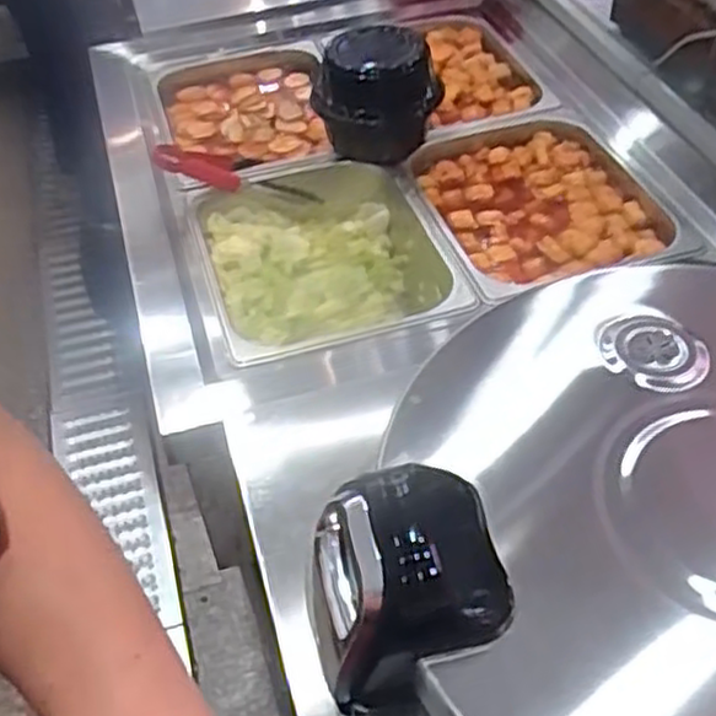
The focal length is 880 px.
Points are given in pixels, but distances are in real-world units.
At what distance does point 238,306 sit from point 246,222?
0.363ft

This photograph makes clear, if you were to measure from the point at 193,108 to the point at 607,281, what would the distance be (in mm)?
787

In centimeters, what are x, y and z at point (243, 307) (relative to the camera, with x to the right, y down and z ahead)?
(-13.7, -6.0, 105.2)

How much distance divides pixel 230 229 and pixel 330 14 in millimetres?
537

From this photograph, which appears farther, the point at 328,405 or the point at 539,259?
the point at 539,259

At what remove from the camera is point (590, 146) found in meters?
1.141

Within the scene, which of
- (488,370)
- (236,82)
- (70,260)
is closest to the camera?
(488,370)

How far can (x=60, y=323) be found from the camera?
2.055 m

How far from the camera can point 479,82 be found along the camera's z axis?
1.287 meters

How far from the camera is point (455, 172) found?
44.12 inches

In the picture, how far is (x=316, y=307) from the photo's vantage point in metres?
1.075

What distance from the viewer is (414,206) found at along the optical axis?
104.4 cm

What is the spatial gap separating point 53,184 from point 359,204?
3.991 feet

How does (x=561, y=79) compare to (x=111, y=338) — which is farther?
(x=111, y=338)

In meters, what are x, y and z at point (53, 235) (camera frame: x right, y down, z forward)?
(-0.724, -0.292, 2.090)

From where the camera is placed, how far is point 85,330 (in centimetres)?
200.7

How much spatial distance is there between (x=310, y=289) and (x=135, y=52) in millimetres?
546

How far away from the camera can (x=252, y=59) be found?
1.345 metres

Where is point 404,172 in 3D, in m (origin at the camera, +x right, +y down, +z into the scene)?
(0.059, -0.234, 1.112)

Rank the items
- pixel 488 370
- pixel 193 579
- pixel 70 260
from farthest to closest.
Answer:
1. pixel 70 260
2. pixel 193 579
3. pixel 488 370

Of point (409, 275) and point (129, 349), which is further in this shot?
point (129, 349)

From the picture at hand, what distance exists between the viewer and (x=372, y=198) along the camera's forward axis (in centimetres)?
112.3

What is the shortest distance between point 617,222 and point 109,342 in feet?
4.139
